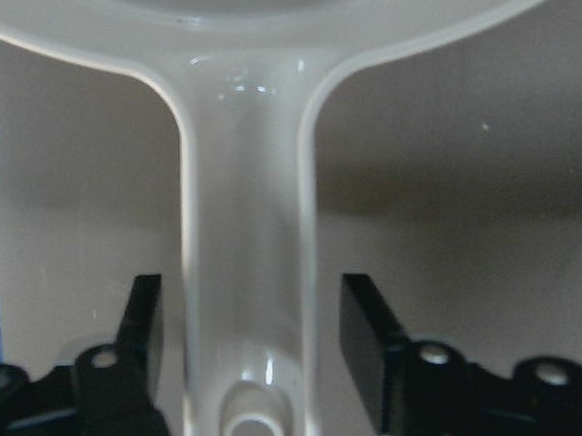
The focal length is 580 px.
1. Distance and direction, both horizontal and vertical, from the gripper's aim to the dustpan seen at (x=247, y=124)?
Left: 2 mm; up: 50 mm.
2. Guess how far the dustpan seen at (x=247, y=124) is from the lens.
160 mm.
